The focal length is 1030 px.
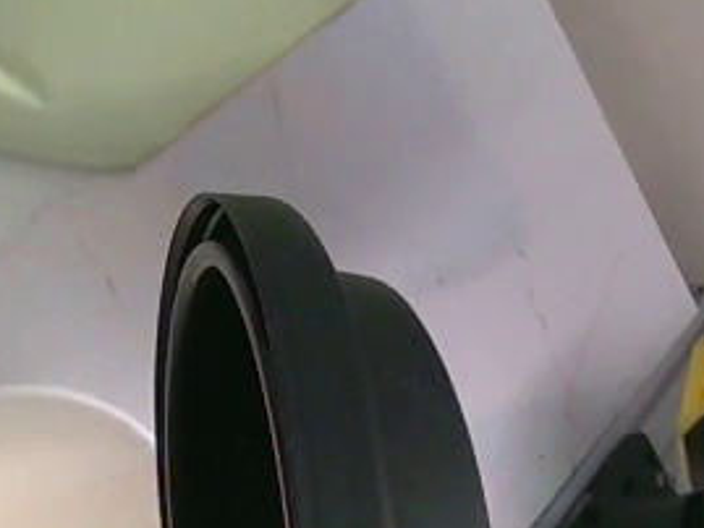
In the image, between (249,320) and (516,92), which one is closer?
(249,320)

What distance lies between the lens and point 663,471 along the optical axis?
593 millimetres

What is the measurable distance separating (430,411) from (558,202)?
21.07 inches

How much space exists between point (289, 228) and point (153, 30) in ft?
0.671

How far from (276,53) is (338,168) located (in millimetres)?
161

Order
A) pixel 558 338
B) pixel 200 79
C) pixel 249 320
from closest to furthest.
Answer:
pixel 249 320, pixel 200 79, pixel 558 338

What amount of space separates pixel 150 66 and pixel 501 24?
0.376 meters

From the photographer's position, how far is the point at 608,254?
644 millimetres

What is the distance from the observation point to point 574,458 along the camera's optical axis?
54.0 cm

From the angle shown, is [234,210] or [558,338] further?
[558,338]

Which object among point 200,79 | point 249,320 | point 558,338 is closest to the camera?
point 249,320

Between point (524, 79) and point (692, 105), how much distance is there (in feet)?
0.524

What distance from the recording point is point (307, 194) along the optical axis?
17.92 inches

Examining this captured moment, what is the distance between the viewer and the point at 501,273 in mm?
547

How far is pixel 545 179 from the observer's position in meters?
0.617

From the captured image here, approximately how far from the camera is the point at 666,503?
48.4 centimetres

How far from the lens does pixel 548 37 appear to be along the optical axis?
682 mm

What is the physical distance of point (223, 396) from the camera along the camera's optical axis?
151 millimetres

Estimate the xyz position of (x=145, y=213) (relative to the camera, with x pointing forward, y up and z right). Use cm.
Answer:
(38.5, 1.8, -7.7)

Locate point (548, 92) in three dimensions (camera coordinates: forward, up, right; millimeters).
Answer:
(657, 106, 123)

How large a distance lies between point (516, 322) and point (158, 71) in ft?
0.935

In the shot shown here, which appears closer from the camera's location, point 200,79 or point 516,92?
point 200,79

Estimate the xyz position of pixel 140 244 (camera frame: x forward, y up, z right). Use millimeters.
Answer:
(378, 7, -77)
